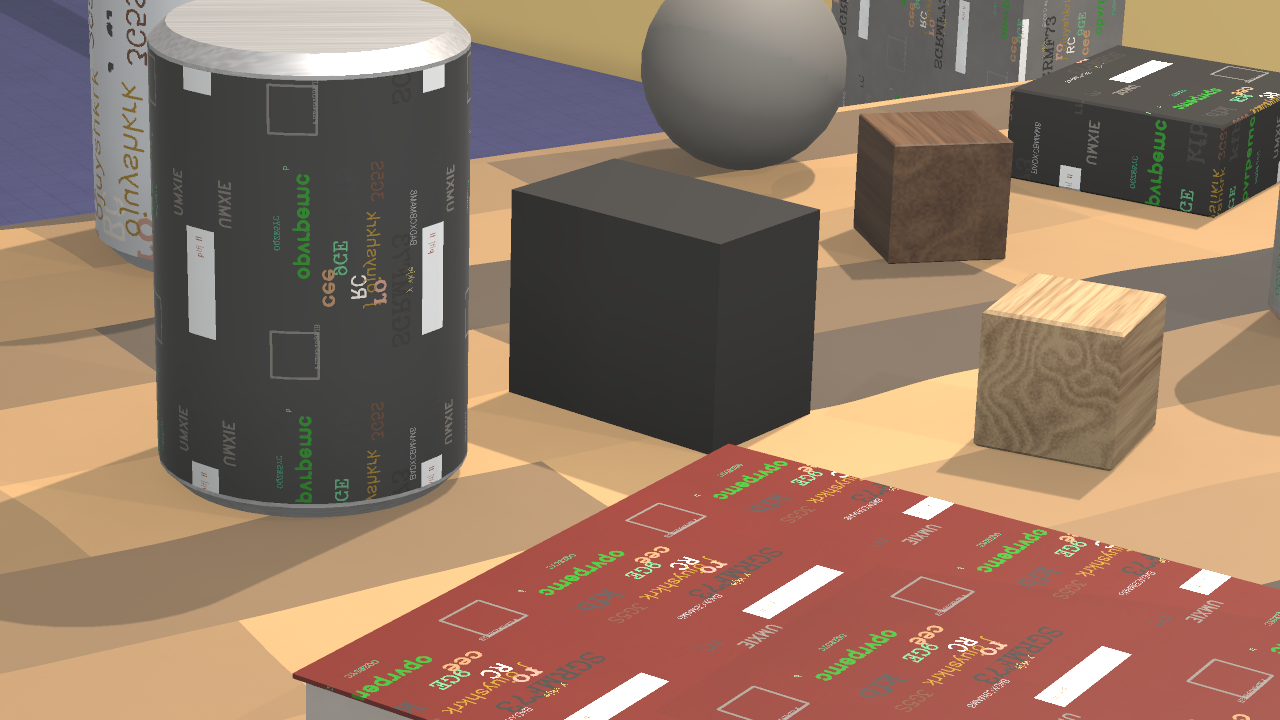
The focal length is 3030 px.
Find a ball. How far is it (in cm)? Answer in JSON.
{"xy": [743, 77], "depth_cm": 94.9}
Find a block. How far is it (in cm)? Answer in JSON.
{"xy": [663, 303], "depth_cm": 74.3}
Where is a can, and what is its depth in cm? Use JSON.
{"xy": [310, 251], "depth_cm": 67.5}
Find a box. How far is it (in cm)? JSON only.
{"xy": [1150, 130], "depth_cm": 95.5}
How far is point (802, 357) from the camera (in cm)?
76.7
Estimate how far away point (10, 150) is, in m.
3.61
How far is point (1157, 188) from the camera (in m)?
0.96
